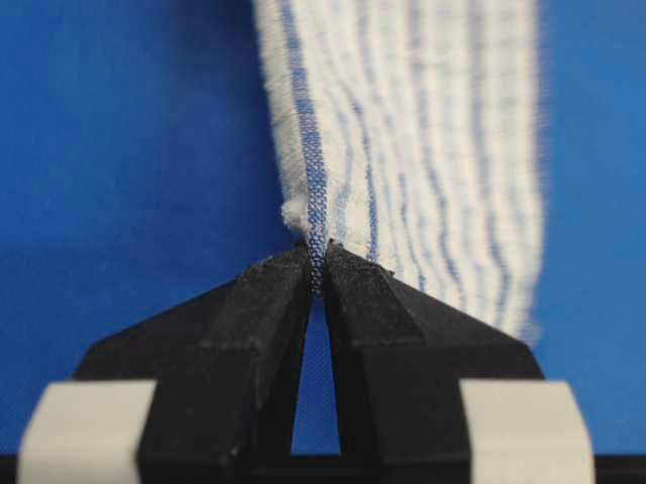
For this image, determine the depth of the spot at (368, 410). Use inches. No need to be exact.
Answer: 3
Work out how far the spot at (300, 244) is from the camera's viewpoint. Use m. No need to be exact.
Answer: 0.17
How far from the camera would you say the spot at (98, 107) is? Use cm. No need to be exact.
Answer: 27
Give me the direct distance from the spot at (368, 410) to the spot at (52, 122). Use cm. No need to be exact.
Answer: 22
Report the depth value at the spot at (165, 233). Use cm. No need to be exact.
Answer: 26
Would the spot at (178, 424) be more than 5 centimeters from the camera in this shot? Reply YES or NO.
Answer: YES.
